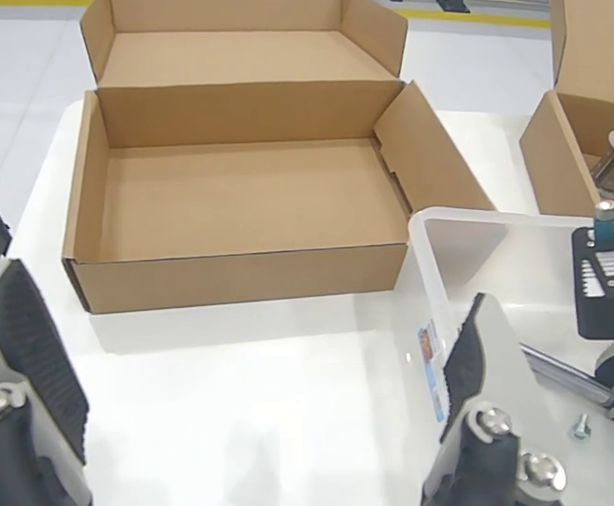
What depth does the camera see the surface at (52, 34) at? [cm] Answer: Around 168.7 cm.
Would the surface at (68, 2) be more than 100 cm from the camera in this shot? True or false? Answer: True.
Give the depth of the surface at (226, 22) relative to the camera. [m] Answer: The surface at (226, 22) sits about 0.583 m away.
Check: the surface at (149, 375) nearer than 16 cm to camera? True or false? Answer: False.
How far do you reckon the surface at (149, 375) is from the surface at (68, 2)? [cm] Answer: They're about 220.4 cm apart.
